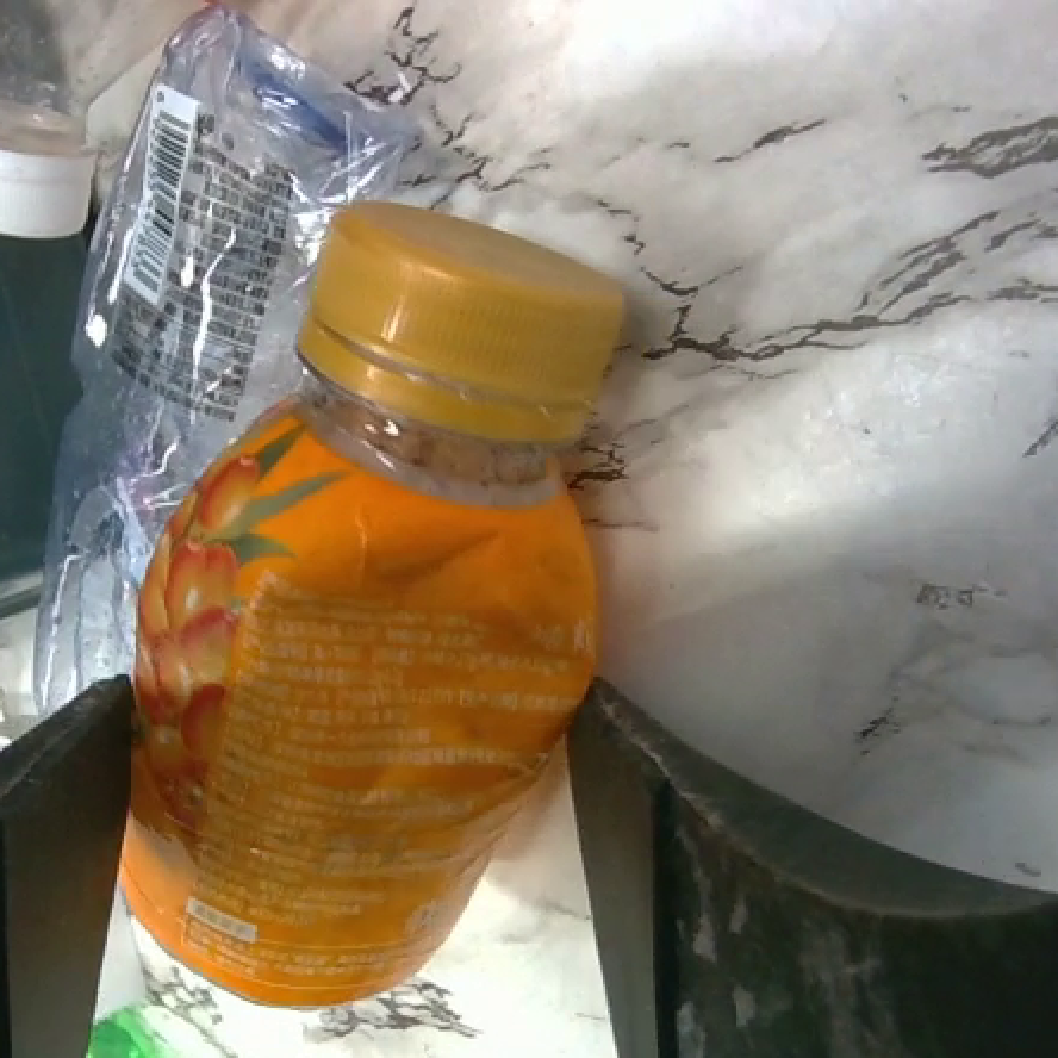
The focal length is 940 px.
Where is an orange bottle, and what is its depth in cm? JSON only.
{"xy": [370, 620], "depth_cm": 10.9}
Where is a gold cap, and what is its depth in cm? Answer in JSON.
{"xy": [465, 327], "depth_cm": 10.4}
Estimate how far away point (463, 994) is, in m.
0.20
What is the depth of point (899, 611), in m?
0.12
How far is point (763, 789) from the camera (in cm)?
9.6
